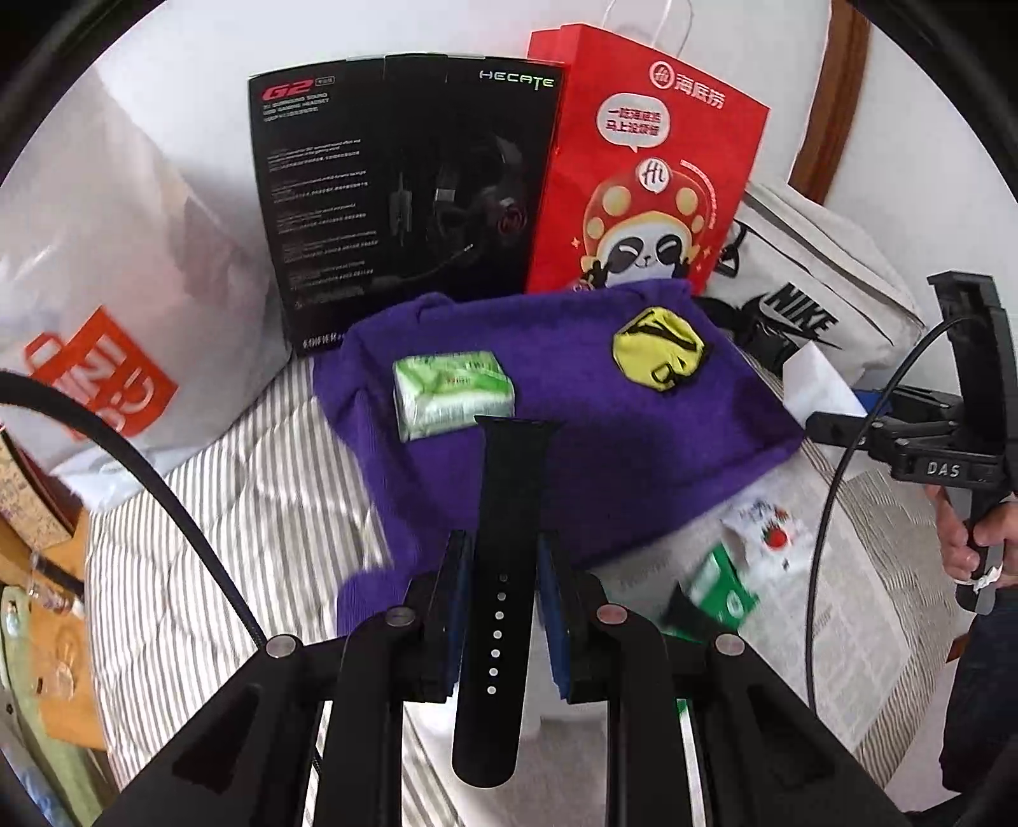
Q: In the image, which direction should the green tissue pack be nudged to increase its distance from the yellow-and-black pouch, right or left?
A: left
Q: If the photo is rotated 180 degrees, on which side of the green tissue pack does the yellow-and-black pouch appear, right or left?
A: left
